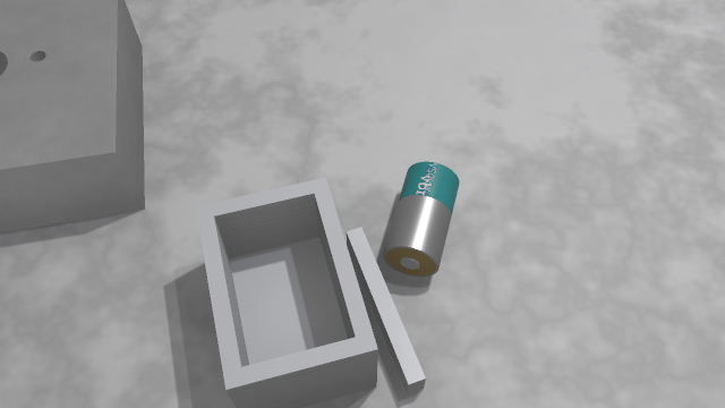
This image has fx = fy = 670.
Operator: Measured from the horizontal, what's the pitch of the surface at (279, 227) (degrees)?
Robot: 90°
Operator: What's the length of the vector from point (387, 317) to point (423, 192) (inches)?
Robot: 3.0in
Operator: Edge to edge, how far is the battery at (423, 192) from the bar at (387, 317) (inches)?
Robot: 0.2in
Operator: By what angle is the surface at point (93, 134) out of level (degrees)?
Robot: 0°
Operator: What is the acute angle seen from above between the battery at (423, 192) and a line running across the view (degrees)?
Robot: 75°
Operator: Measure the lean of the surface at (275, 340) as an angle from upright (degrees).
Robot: 90°
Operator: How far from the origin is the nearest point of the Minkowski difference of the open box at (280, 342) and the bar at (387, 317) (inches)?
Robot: 0.3in
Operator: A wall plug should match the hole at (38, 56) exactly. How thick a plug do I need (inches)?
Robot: 0.4in
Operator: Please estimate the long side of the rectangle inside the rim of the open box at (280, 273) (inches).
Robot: 3.3in
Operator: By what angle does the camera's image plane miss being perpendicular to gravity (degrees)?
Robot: 33°
